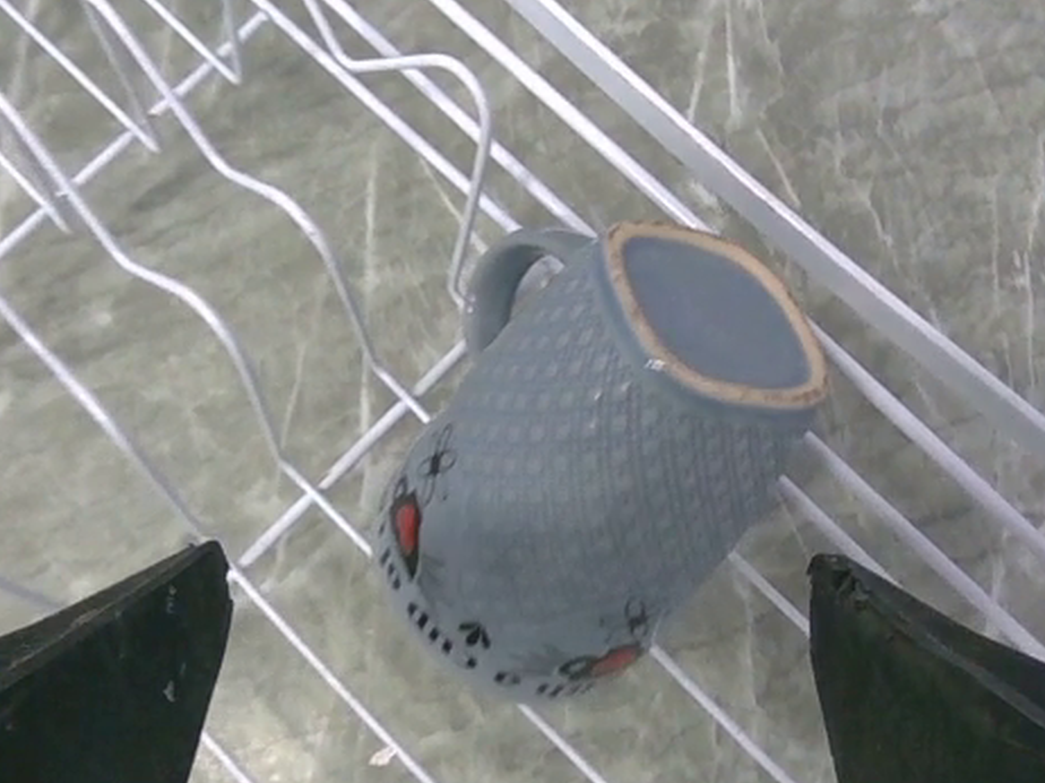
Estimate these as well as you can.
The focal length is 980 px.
Question: Is the mug at 582,487's width bigger than 2.5 cm? Return a boolean.
Answer: true

Question: How long is the mug at 582,487 physically?
Answer: 9.7 cm

Question: Say the depth of the mug at 582,487.
Answer: 16.7 cm

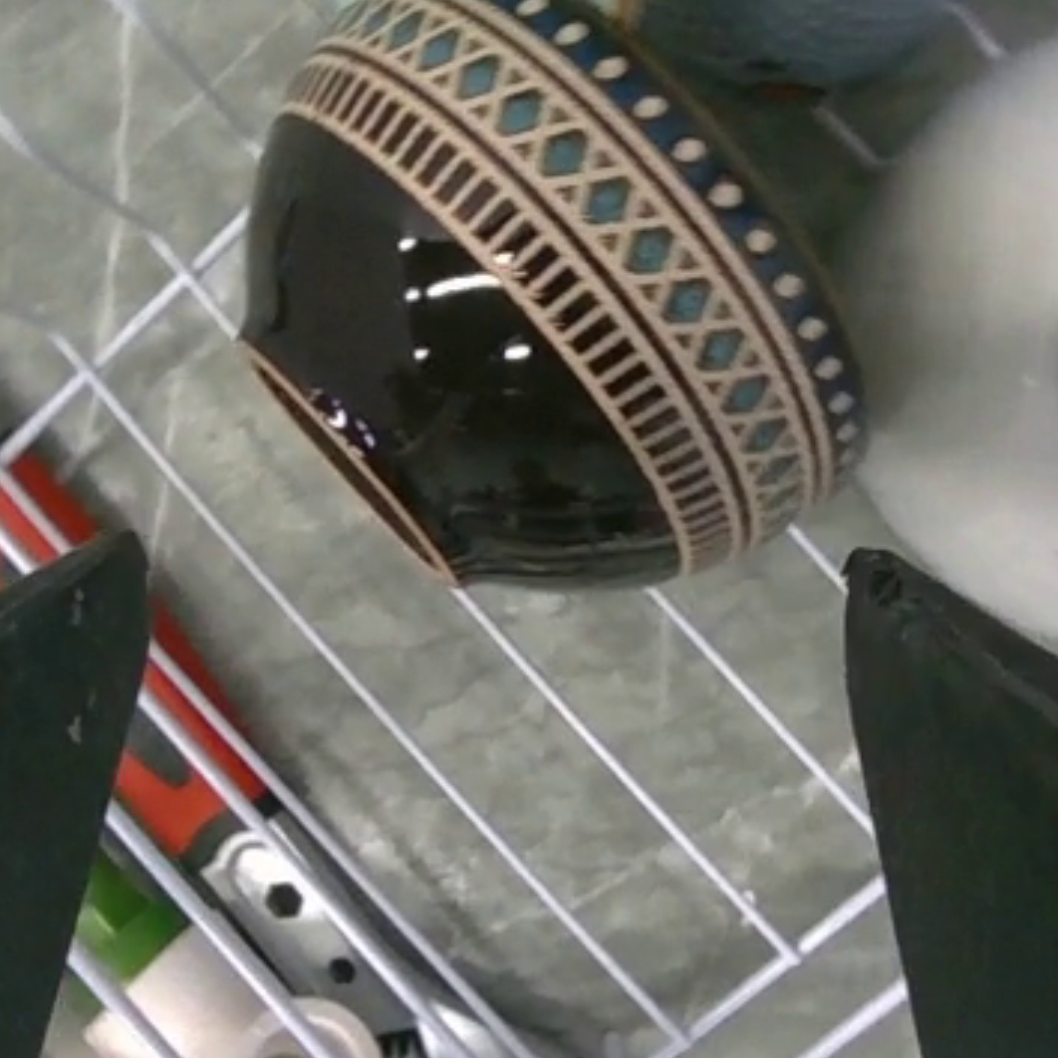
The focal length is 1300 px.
Question: Is the glossy brown glazed bowl at 545,339's width bigger than 5 cm? Return a boolean.
Answer: true

Question: Say the depth of the glossy brown glazed bowl at 545,339.
Answer: 16.7 cm

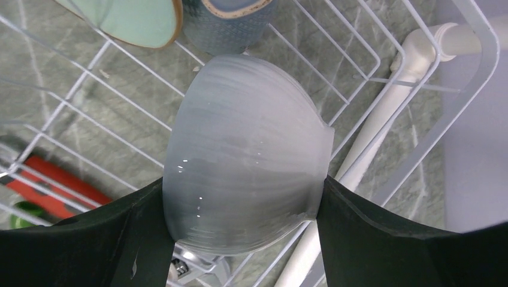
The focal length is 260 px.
Question: Is the bowl at 249,146's width bigger than 4 cm? Return a boolean.
Answer: true

Question: Say the depth of the bowl at 249,146.
Answer: 10.5 cm

